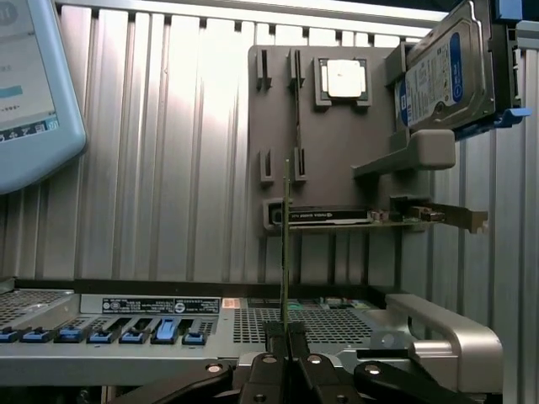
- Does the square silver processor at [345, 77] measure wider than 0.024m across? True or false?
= true
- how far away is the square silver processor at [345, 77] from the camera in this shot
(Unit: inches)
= 14.4
